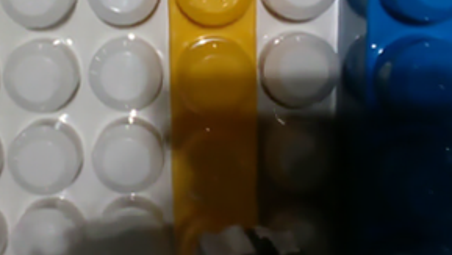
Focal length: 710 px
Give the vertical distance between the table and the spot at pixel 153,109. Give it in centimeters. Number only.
0.0
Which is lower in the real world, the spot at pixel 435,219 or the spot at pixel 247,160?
spot at pixel 247,160
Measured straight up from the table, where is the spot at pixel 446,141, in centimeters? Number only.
3.6
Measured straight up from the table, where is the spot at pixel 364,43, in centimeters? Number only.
2.5
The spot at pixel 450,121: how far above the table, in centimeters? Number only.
3.5
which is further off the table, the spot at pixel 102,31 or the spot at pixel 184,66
spot at pixel 184,66
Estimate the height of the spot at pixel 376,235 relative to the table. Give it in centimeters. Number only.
2.8
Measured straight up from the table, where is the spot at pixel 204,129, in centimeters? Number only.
1.7
